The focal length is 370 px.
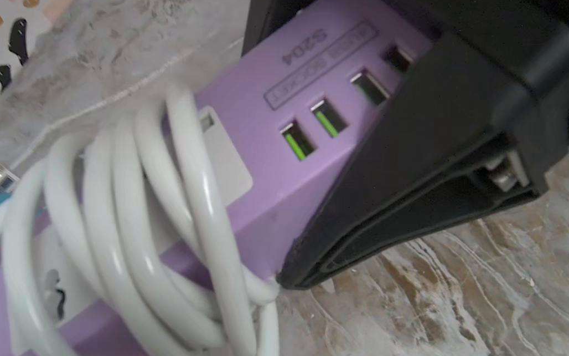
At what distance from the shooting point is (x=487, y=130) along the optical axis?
0.228 ft

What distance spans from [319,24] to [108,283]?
8.4 centimetres

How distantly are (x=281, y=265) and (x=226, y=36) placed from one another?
0.364 meters

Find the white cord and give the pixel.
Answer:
(112, 209)

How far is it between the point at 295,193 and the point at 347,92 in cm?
2.7

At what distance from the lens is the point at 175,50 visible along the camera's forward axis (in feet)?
1.425

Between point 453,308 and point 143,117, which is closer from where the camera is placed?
point 143,117

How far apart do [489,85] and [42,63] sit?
1.810ft

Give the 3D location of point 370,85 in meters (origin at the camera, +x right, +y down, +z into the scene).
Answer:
(0.021, -0.021, 0.099)

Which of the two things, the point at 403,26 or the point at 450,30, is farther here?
the point at 403,26

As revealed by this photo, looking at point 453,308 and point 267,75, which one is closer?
point 267,75

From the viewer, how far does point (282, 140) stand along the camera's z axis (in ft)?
0.321

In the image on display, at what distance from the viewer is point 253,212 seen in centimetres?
9.1

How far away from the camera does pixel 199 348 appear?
0.089 metres

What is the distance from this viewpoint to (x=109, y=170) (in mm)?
91

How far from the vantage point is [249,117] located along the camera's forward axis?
0.340 ft

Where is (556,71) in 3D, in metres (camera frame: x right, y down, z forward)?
(0.045, -0.016, 0.067)

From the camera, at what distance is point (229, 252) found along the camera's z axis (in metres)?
0.084
